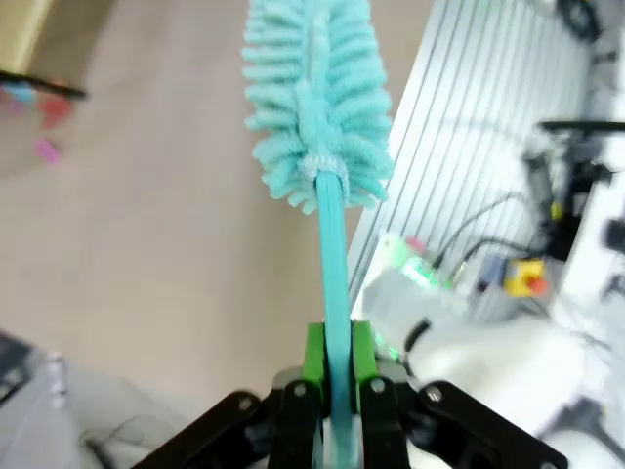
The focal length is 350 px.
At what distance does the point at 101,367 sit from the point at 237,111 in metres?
0.436

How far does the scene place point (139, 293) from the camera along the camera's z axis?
1.453 ft

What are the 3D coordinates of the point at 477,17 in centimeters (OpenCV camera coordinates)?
(31.5, -44.1, 55.0)

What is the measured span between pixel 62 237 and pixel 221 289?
0.242 m

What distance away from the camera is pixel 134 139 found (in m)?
0.389

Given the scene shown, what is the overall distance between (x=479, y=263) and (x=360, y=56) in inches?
24.73

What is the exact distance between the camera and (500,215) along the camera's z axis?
0.655m

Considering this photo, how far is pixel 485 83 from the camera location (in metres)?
0.587

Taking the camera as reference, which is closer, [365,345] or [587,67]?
[365,345]

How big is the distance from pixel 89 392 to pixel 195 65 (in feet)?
5.666

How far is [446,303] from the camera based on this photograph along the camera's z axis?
21.27 inches

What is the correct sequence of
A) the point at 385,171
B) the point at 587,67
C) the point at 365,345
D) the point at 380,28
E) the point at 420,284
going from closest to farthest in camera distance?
the point at 365,345
the point at 385,171
the point at 380,28
the point at 420,284
the point at 587,67

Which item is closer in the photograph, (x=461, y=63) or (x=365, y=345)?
(x=365, y=345)

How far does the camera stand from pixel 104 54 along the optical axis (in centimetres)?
35.1

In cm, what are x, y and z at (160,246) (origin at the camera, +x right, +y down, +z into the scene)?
(-20.4, 0.7, 43.2)

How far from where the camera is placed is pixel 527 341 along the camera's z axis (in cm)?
32.0

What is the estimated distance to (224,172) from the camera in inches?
16.59

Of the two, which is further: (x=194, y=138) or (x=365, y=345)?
(x=194, y=138)

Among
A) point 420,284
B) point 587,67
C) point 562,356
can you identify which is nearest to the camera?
point 562,356

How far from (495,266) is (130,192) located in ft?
2.221

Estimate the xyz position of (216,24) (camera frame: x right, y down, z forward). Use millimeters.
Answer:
(-124, -266, 369)

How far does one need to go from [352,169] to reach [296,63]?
53 millimetres

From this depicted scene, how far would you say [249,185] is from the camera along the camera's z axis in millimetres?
432
